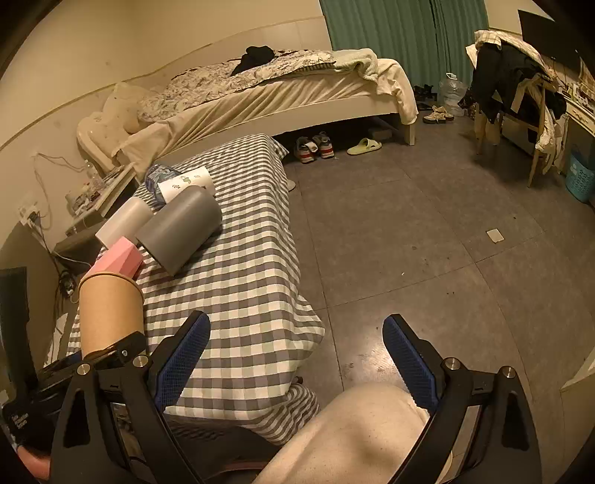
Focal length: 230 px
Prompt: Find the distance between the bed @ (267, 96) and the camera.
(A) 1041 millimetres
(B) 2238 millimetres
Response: A

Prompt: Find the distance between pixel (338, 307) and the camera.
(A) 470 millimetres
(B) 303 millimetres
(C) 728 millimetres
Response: C

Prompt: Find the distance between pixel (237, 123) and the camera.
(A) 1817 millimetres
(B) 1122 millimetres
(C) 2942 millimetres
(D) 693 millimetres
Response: B

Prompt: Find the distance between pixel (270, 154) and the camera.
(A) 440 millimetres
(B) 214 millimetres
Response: A

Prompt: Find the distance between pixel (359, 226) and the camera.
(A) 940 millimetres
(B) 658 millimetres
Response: A

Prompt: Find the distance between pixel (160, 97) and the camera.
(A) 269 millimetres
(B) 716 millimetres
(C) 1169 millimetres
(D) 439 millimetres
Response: C

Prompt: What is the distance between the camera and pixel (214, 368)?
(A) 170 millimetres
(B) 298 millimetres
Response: A

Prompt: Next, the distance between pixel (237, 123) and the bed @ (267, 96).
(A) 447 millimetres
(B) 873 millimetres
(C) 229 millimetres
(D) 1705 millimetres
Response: C

